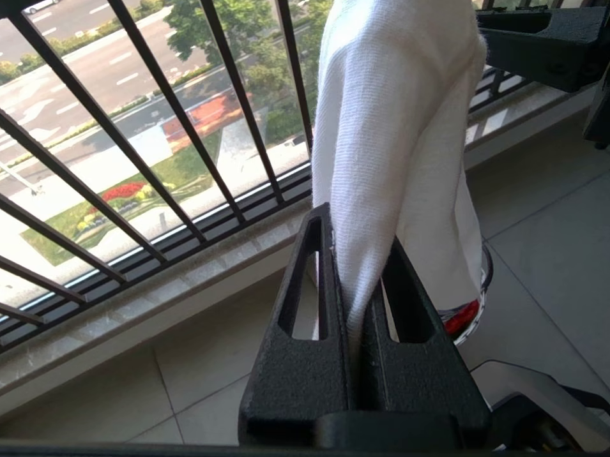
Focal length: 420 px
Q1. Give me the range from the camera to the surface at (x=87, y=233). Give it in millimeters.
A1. 1102 millimeters

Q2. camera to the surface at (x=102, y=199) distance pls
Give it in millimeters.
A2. 988 millimeters

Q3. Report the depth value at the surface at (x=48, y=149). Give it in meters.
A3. 0.832 meters

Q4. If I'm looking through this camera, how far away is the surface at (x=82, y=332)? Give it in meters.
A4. 1.261 meters

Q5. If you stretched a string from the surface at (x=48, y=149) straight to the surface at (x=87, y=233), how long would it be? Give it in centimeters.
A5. 32.6 centimeters

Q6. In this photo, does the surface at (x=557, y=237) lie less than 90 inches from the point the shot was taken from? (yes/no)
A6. yes

